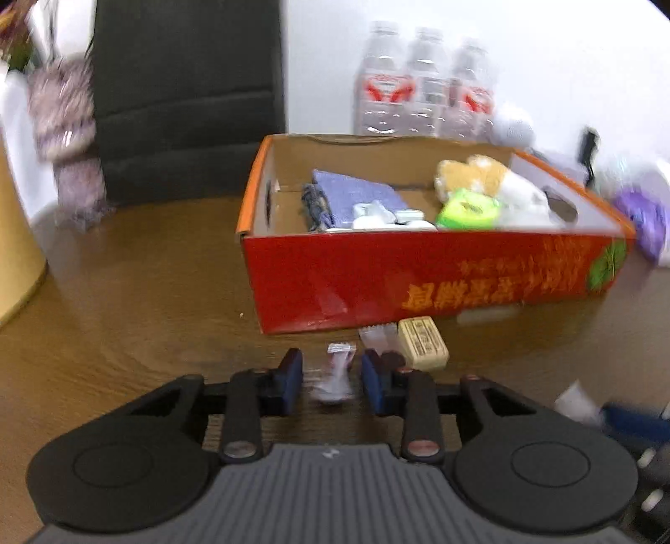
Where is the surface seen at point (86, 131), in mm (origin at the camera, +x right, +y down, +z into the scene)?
(-343, -208, 294)

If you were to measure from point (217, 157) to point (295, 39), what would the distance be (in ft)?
0.69

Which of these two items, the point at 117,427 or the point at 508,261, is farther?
the point at 508,261

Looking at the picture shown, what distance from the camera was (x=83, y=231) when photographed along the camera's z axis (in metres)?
0.31

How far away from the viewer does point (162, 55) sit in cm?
25.2

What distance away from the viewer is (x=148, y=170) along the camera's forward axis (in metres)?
0.34

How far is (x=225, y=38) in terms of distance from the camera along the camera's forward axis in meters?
0.25

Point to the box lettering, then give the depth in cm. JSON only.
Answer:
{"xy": [482, 285], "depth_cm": 18.2}

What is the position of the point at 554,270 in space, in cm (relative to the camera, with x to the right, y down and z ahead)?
(15.9, -0.8, 18.6)

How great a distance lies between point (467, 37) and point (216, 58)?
36.3 cm

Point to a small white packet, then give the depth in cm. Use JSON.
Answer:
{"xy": [337, 370], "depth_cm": 16.6}

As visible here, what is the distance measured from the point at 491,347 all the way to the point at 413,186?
24.8cm

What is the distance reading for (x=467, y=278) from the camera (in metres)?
0.17

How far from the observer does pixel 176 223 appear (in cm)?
31.0

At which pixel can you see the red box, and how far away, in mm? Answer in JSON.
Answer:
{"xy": [419, 276], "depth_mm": 170}

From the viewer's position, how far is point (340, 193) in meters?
0.30

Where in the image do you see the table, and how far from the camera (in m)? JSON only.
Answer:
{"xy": [126, 301], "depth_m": 0.210}

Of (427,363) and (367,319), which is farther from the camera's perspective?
(367,319)

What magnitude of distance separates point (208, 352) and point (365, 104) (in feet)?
1.18

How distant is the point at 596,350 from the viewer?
173 millimetres
